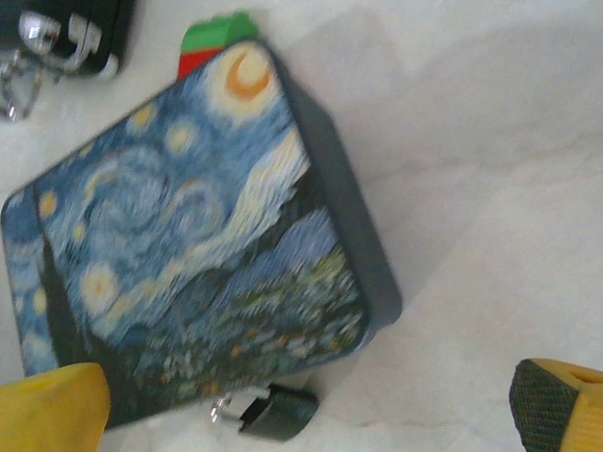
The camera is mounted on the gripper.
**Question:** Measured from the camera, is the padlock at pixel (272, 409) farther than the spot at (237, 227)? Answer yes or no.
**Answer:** Yes.

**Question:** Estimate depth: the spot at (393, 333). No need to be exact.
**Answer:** Roughly 20 cm from the viewpoint.

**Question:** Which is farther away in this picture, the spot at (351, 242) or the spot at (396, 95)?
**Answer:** The spot at (396, 95) lies farther out.

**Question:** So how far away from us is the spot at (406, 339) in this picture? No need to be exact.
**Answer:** Looks like 20 cm.

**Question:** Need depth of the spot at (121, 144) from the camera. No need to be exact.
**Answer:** It's roughly 18 cm from the lens.

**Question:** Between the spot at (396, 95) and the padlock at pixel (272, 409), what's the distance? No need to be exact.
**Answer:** The distance is about 17 cm.

